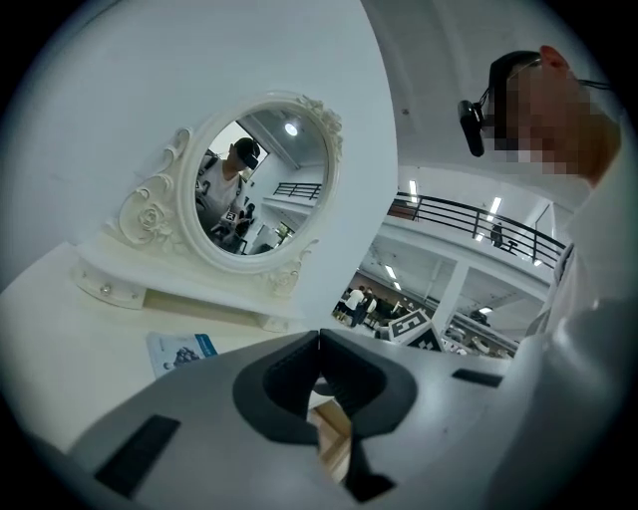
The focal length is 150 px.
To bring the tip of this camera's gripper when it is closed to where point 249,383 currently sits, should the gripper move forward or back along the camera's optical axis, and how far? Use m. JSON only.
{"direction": "back", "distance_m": 0.064}

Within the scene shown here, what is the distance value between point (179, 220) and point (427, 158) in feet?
16.452

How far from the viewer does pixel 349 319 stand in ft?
17.244

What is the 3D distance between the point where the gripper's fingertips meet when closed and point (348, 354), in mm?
36

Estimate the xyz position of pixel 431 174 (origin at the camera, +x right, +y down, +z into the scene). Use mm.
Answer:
(3232, -2321, 3409)

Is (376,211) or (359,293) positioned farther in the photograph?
(359,293)

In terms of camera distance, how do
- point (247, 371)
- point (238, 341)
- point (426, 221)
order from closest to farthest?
1. point (247, 371)
2. point (238, 341)
3. point (426, 221)

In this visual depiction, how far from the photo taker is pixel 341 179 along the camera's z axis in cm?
63.9

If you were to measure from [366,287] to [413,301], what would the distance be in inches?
64.90

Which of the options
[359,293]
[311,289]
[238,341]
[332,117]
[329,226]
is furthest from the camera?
[359,293]

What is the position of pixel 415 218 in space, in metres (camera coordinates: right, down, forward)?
(2.033, -0.778, 2.795)

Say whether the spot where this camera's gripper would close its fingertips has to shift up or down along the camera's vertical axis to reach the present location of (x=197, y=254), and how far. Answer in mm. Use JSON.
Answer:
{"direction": "up", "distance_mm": 57}

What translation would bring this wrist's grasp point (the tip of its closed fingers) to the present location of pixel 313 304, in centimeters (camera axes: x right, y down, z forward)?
(-3.6, 23.8, 76.4)

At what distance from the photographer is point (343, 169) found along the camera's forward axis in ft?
2.055

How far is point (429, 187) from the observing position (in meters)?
3.742

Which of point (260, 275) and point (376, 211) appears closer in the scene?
point (260, 275)

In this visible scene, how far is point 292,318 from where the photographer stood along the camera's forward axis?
0.555 m

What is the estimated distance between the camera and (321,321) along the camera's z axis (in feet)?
3.420

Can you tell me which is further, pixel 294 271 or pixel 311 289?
pixel 311 289

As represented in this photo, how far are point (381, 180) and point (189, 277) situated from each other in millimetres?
1137

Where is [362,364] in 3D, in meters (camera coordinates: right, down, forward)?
(0.023, 0.055, 0.065)

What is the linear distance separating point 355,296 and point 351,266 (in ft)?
14.290

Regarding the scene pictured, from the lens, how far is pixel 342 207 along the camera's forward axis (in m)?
0.725

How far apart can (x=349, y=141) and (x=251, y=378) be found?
79.9cm

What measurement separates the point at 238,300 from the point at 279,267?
0.704 ft

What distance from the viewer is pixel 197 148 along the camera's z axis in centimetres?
26.4

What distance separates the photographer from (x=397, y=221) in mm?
2757
